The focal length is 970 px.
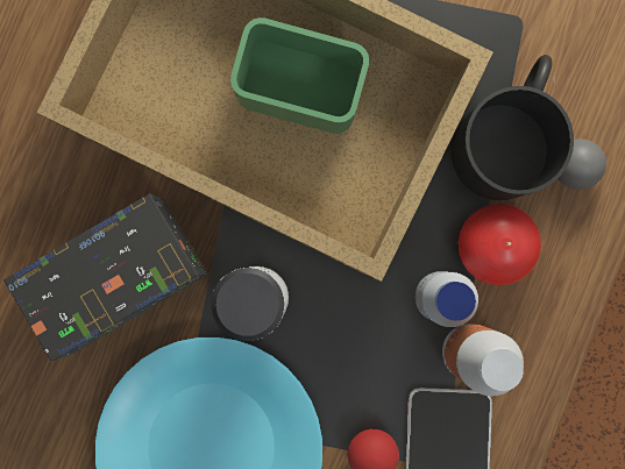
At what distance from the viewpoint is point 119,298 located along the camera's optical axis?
0.754 m

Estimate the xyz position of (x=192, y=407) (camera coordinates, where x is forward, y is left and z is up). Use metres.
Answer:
(0.825, 0.102, -0.147)

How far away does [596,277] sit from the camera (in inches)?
32.81

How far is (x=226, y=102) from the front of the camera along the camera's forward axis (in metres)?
0.833

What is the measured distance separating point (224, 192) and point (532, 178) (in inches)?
10.54

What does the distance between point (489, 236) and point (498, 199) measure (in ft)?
0.205

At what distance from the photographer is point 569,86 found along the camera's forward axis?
0.838 meters

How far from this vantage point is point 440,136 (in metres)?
0.761

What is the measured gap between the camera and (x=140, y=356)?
2.725ft

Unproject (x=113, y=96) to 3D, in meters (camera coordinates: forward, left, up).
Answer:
(0.833, 0.170, 0.119)

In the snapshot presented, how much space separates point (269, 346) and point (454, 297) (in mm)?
177

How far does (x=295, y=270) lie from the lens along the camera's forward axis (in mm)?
832

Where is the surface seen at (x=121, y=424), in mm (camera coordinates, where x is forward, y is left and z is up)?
(813, 160, -159)

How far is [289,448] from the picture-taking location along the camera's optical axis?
0.819 metres

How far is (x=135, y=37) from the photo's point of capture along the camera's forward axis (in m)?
0.835

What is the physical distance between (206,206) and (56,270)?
144mm
